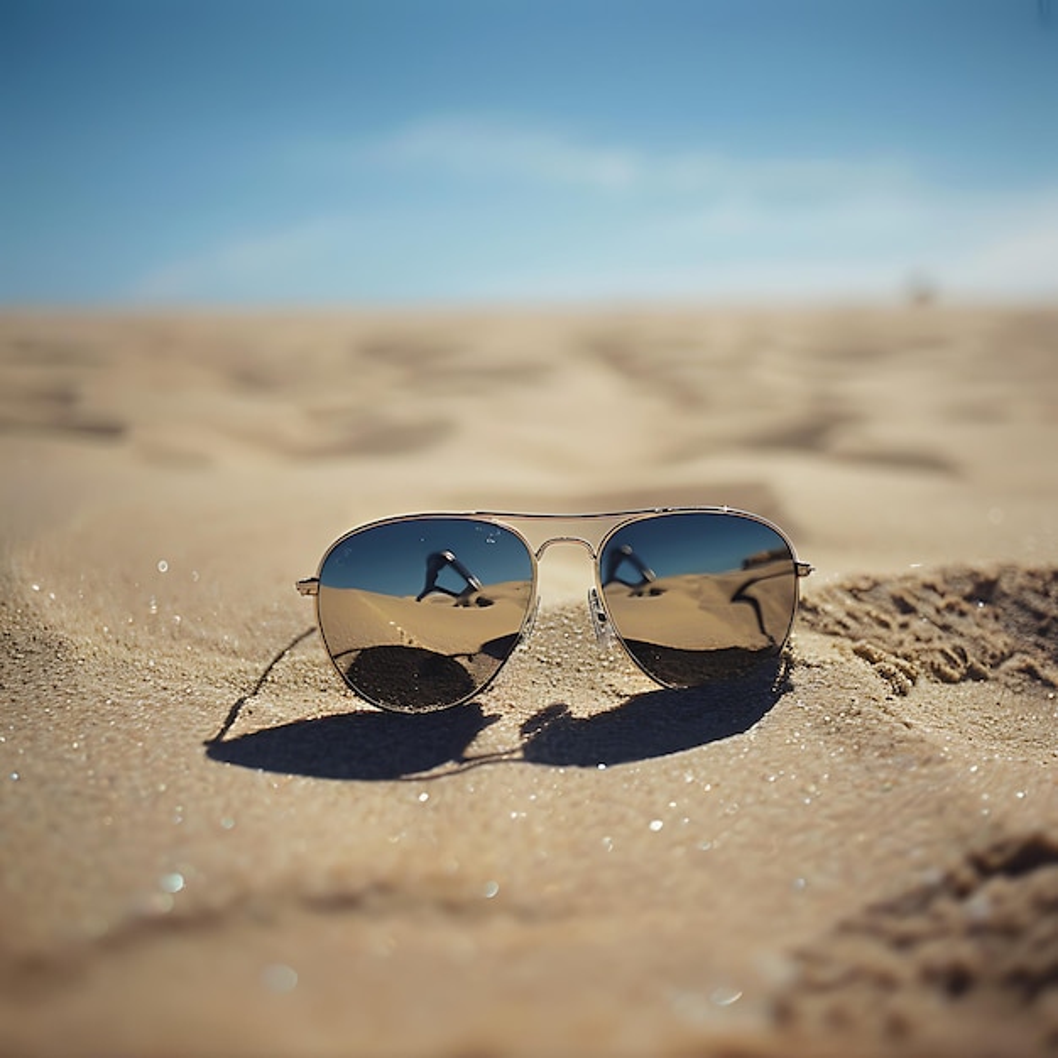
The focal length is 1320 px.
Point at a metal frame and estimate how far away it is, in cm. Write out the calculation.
Position in the image: (543, 546)
Endpoints: (299, 582), (812, 567)
Apparent size = sqrt((812 - 299)^2 + (582 - 567)^2) = 513 px
Actual size ≈ 14.4 cm
Distance from the camera = focal length * actual size / apparent size = 1320 * 14.4 / 513 = 37.1 cm
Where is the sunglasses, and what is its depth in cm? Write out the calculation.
Position in the image: (484, 599)
Endpoints: (316, 614), (808, 568)
Apparent size = sqrt((808 - 316)^2 + (614 - 568)^2) = 494 px
Actual size ≈ 13.4 cm
Distance from the camera = focal length * actual size / apparent size = 1320 * 13.4 / 494 = 35.8 cm
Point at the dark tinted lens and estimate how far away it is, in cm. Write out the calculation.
Position in the image: (425, 609)
Endpoints: (327, 648), (531, 565)
Apparent size = sqrt((531 - 327)^2 + (648 - 565)^2) = 220 px
Actual size ≈ 5.9 cm
Distance from the camera = focal length * actual size / apparent size = 1320 * 5.9 / 220 = 35.4 cm
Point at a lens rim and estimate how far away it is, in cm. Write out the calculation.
Position in the image: (430, 519)
Endpoints: (337, 671), (524, 536)
Apparent size = sqrt((524 - 337)^2 + (671 - 536)^2) = 231 px
Actual size ≈ 6.4 cm
Distance from the camera = focal length * actual size / apparent size = 1320 * 6.4 / 231 = 36.6 cm
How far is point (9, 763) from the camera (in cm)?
29.8
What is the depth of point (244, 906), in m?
0.256
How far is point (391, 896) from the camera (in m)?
0.262
